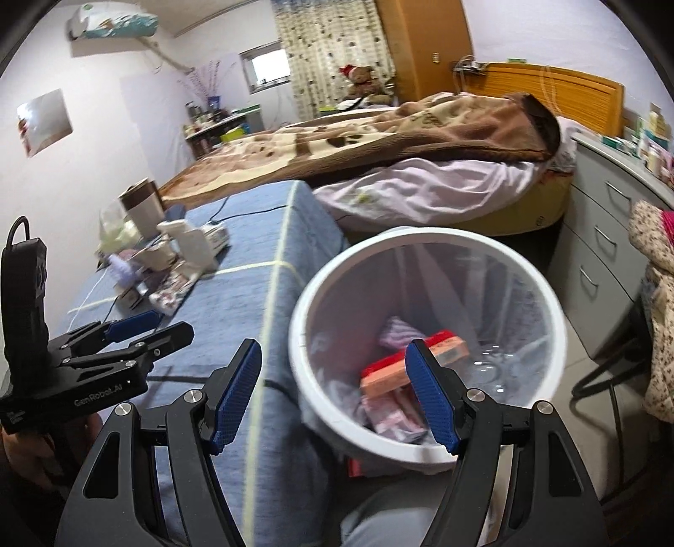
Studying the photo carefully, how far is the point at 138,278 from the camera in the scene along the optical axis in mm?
299

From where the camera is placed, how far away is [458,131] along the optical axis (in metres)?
0.633

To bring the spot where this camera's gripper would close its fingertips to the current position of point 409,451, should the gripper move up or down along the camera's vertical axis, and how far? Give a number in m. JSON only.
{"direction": "down", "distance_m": 0.066}

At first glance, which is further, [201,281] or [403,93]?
[403,93]

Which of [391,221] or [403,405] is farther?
[391,221]

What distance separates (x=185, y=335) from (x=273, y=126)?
9.405ft

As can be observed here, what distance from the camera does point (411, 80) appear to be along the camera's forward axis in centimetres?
156.0

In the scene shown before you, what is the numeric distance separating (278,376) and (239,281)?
137mm

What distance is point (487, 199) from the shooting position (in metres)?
0.529

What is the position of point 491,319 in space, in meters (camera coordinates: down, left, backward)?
(0.049, -0.194, -0.267)

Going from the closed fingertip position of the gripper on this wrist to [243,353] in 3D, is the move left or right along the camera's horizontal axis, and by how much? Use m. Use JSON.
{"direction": "left", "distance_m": 0.037}

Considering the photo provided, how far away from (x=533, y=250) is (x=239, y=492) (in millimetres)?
1078

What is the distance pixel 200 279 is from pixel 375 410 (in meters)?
0.270

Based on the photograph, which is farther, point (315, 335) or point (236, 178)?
point (236, 178)

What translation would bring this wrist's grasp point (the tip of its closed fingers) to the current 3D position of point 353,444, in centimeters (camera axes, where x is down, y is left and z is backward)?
(6.6, -1.3, -0.7)

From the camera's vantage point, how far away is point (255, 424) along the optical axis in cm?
16.3

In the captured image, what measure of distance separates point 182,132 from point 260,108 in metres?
0.878

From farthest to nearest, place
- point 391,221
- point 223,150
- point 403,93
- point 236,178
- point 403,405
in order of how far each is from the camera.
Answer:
point 403,93 → point 223,150 → point 236,178 → point 391,221 → point 403,405

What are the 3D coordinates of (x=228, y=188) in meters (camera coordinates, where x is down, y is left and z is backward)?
(-0.292, 0.329, -0.757)

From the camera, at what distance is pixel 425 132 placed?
608 millimetres

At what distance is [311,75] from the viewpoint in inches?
79.51

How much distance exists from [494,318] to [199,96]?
3154 mm

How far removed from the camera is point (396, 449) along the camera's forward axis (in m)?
0.126

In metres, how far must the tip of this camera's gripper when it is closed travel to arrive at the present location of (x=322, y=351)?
0.106

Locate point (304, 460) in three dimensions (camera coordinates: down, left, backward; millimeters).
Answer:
(158, 22, -184)

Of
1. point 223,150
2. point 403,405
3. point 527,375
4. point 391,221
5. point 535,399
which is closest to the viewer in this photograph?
point 535,399

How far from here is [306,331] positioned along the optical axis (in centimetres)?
21.6
